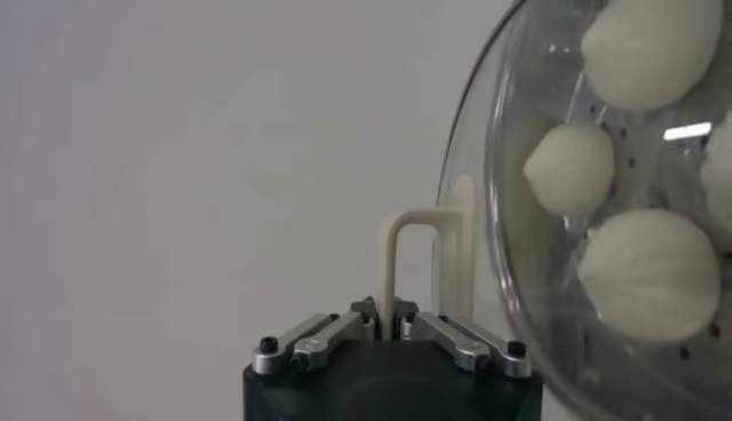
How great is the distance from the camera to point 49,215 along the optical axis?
49.2 cm

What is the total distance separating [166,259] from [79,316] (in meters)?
0.138

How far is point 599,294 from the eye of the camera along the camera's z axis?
20.1 centimetres

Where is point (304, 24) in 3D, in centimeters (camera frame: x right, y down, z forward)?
(-8.2, -24.4, 48.8)

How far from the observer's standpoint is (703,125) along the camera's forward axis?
0.208 m

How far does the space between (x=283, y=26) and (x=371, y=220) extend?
0.277m

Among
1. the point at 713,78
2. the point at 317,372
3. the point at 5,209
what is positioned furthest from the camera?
the point at 5,209

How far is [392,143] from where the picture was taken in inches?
19.94

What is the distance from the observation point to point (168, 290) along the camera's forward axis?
50.5 cm

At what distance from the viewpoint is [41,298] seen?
1.619 feet

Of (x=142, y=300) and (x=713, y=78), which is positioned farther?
(x=142, y=300)

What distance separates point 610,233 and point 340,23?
1.385 feet

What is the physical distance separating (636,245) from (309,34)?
44.3cm

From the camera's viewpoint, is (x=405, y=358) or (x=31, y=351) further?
(x=31, y=351)

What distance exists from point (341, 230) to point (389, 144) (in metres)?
0.132

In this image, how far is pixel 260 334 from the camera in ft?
1.674

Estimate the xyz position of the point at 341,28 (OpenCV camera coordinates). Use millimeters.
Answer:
(-35, -241, 491)

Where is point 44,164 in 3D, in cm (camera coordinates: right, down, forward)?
(-42.5, -6.3, 48.9)

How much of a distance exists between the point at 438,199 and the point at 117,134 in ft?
1.429

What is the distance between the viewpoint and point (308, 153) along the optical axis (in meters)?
0.501

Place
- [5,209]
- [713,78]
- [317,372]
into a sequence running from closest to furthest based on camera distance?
[317,372] < [713,78] < [5,209]

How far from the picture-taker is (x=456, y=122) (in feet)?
1.653
